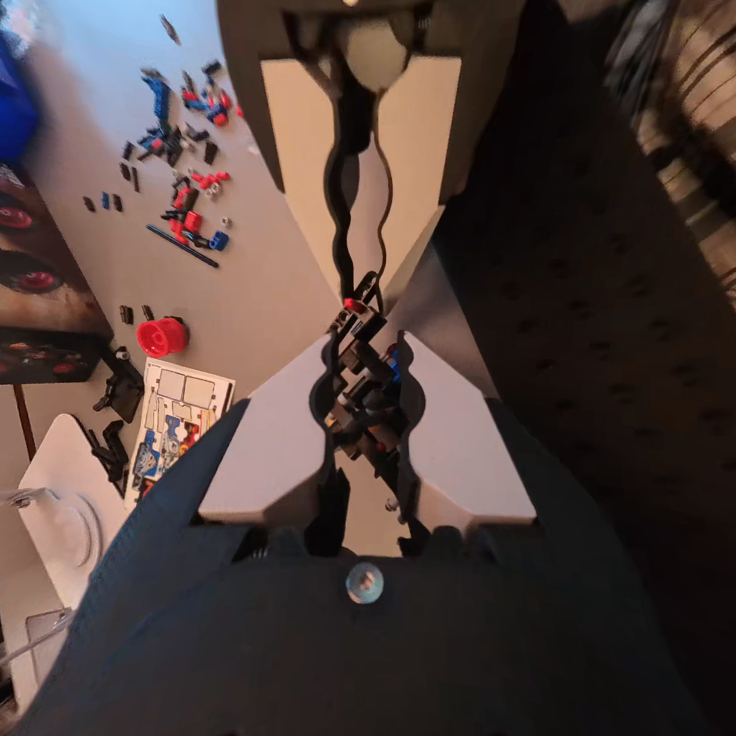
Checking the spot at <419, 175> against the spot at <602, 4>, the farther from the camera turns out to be the spot at <602, 4>.
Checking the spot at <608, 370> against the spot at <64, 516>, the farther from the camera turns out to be the spot at <64, 516>.
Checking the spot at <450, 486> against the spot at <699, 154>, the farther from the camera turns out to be the spot at <699, 154>.
